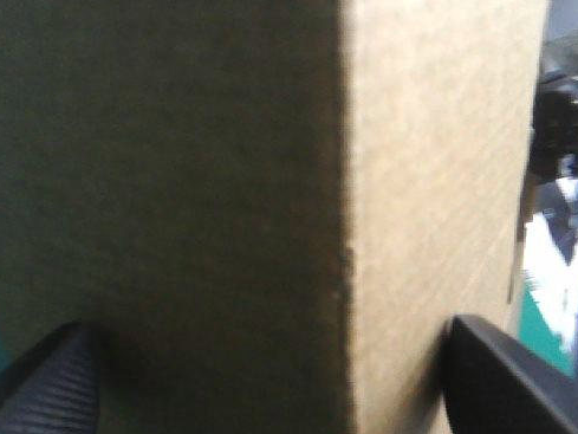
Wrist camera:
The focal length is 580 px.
up/down move to align with the box near 248,189 (tool frame) ... up 4.5 cm
the box near 248,189 range from camera ... 8.2 cm
